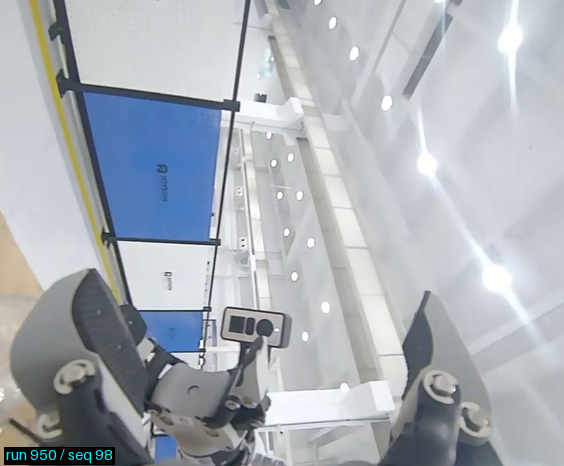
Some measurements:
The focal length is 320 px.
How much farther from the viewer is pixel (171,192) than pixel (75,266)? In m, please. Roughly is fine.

0.5

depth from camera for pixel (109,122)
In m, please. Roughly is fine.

2.3

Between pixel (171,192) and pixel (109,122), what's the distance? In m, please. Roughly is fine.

0.7

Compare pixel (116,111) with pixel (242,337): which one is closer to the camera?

pixel (242,337)

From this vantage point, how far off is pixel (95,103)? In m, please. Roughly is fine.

2.2

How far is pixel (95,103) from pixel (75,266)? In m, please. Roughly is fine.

1.2

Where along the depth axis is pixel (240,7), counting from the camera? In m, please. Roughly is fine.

1.9

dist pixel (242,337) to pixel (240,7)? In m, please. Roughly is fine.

2.2

